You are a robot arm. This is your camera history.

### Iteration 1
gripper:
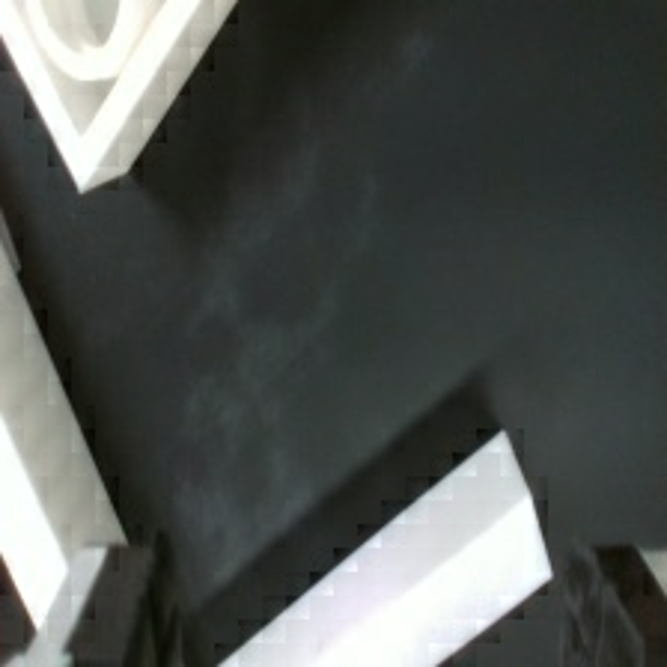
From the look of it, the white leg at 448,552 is 16.4 centimetres from the camera.

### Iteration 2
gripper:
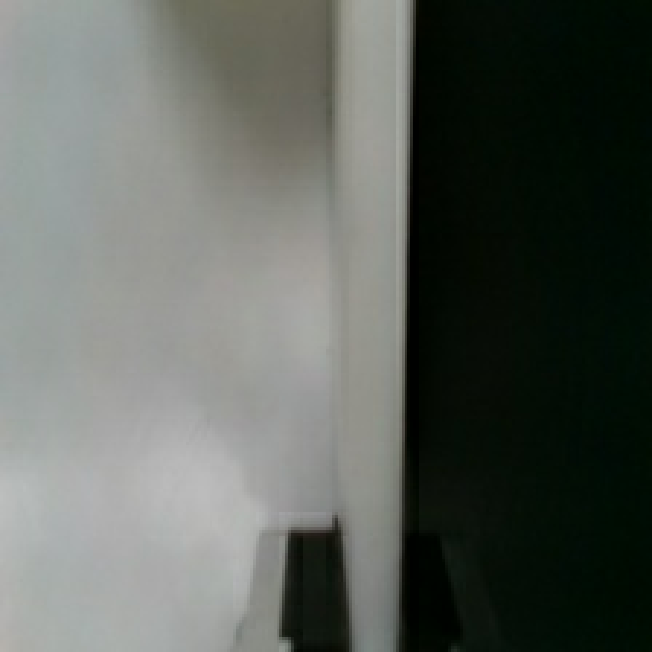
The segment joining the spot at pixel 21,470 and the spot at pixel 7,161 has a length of 2.6 centimetres.
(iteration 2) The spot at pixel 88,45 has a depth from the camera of 6.1 centimetres.

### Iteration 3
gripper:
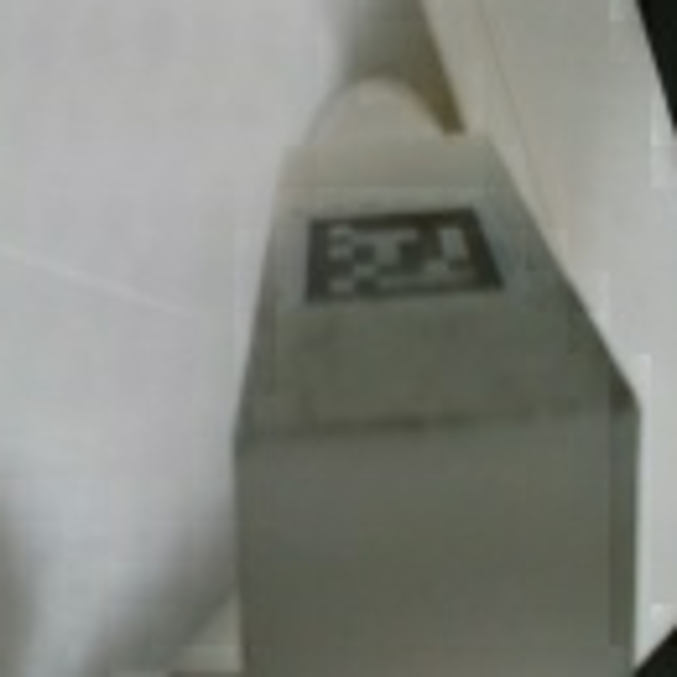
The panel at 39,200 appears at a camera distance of 15.6 centimetres.
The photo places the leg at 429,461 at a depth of 6.0 centimetres.
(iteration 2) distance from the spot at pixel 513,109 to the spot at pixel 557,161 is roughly 1.1 centimetres
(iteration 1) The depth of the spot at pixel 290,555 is 19.9 centimetres.
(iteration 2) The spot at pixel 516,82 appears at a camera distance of 8.4 centimetres.
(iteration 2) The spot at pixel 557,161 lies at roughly 8.7 centimetres from the camera.
